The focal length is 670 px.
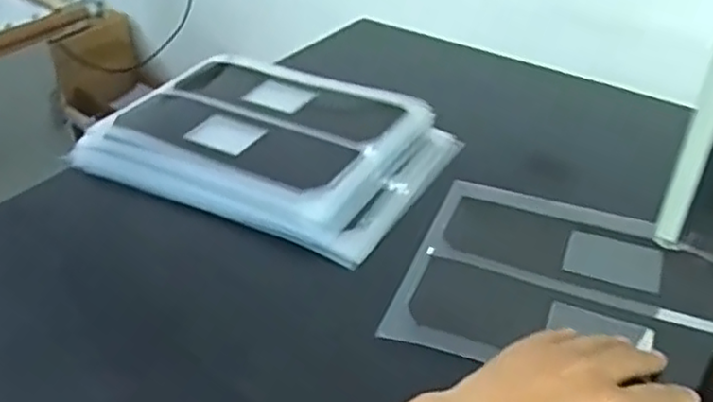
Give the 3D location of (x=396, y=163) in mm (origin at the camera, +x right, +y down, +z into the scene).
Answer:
(37, -35, 631)

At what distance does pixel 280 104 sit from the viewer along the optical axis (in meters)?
0.681

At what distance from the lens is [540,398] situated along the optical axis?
37.0 centimetres

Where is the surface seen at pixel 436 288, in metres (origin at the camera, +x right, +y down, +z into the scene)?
(0.070, 0.078, 0.604)

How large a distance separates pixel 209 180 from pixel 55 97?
3.332 ft

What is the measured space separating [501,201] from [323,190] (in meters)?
0.153

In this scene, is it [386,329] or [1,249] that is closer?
[386,329]

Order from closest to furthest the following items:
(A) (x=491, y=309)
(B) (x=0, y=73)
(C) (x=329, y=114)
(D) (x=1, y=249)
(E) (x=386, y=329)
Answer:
(E) (x=386, y=329) → (D) (x=1, y=249) → (A) (x=491, y=309) → (C) (x=329, y=114) → (B) (x=0, y=73)

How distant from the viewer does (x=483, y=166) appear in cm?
107.7

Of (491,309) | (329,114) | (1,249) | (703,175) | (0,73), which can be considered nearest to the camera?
(703,175)

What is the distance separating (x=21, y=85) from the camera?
4.277 feet

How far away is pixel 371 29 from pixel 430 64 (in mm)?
111

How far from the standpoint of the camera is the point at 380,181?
1.984 ft

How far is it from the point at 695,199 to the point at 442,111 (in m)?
0.710

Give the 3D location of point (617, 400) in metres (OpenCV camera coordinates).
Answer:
(0.142, 0.109, 0.379)

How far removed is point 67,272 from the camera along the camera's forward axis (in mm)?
547

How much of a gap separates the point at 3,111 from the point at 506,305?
1118mm

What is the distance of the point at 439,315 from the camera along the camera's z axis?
608mm

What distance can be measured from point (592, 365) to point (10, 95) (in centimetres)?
124.4

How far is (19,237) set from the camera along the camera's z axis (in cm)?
54.2

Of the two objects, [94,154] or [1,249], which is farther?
[94,154]

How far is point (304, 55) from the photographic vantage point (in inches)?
35.08
